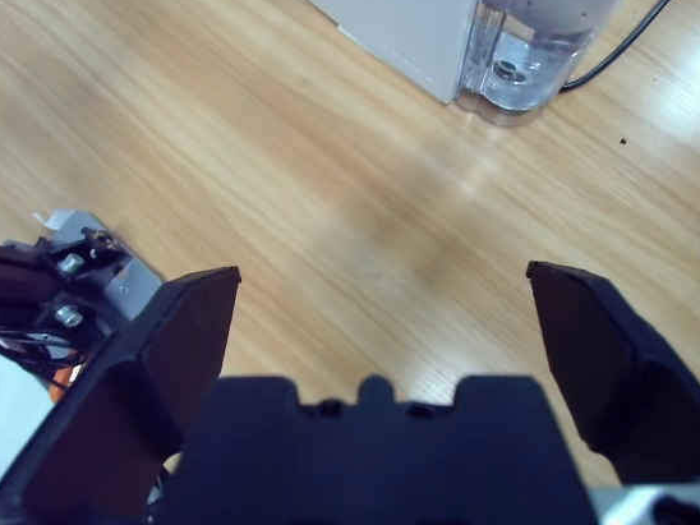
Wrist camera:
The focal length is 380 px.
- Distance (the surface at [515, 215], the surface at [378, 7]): 188 millimeters
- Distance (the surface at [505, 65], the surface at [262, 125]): 201 millimeters
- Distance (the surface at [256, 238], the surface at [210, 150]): 91 millimeters
